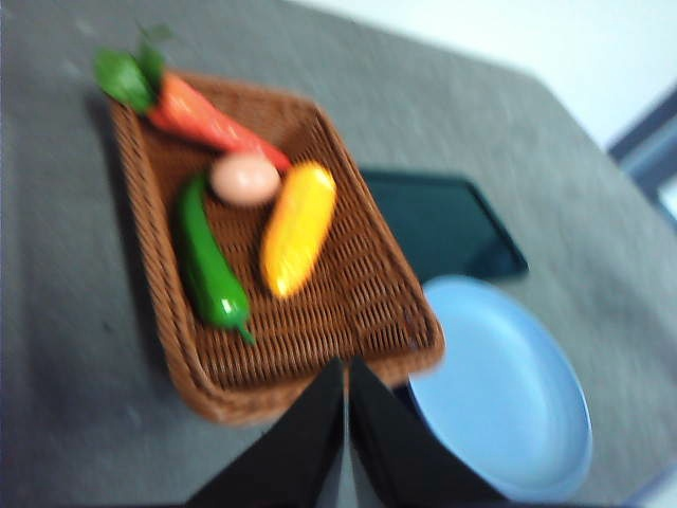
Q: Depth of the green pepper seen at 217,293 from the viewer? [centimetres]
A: About 31.5cm
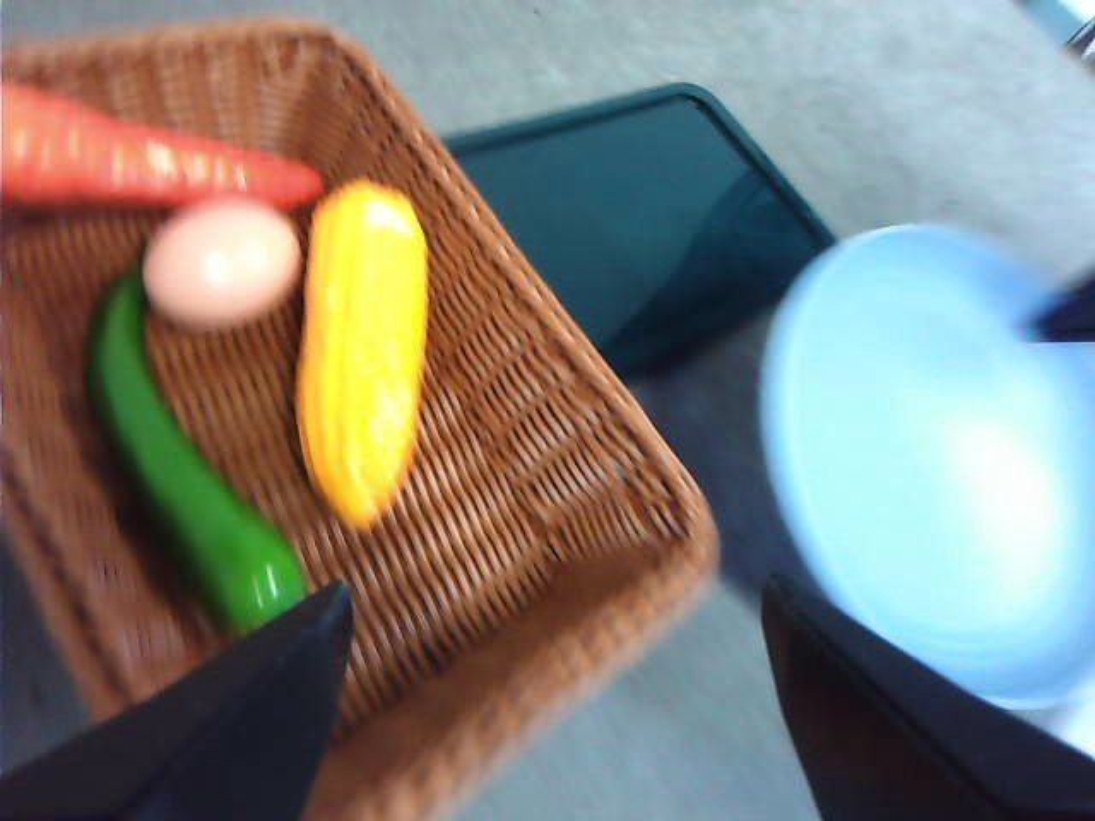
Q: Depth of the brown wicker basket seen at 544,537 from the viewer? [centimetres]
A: About 31.9cm
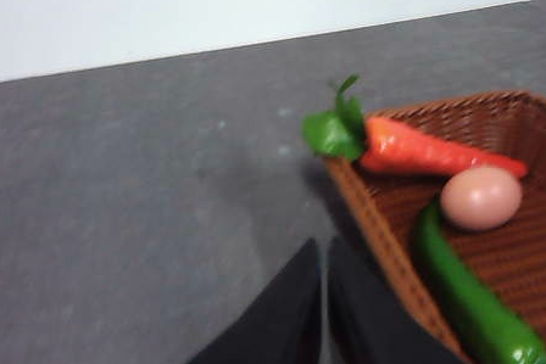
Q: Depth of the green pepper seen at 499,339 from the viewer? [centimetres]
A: About 28.3cm
